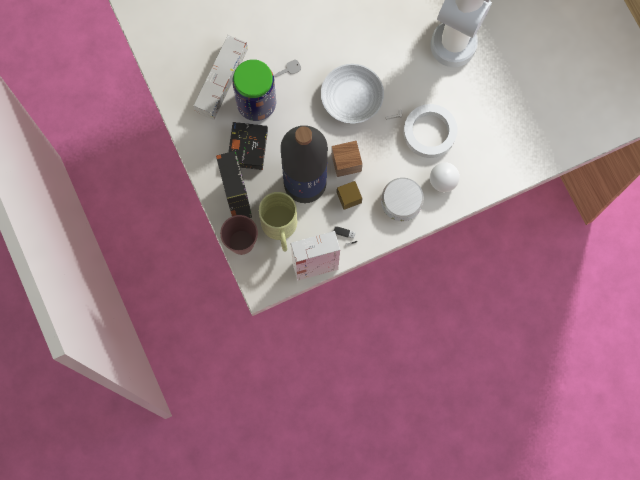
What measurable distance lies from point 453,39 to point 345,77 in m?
0.24

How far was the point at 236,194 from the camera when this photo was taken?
2094mm

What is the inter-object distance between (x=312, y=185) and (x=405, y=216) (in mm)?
211

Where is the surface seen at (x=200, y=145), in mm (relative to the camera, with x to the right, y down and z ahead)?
(-248, -196, 2306)

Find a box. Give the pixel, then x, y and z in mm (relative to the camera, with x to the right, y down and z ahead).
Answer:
(220,77), at (-206, -336, 2298)

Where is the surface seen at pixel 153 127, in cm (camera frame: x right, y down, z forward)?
(-49.2, -33.2, 328.6)

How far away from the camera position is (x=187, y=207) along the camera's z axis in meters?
3.23

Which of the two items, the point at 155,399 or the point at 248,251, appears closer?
the point at 248,251

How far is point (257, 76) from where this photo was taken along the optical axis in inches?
86.02

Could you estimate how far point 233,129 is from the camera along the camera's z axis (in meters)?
2.28

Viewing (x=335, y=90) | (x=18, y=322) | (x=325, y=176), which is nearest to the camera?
(x=325, y=176)

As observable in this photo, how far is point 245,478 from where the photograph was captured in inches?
120.39

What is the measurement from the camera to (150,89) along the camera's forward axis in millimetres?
2333

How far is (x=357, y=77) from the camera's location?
233.3 cm

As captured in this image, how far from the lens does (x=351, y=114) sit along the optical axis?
2317 millimetres

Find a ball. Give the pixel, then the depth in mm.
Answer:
(444,177), 2231 mm

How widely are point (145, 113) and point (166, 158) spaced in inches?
6.07

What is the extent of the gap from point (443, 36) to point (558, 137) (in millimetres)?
318

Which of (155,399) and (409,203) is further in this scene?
(155,399)
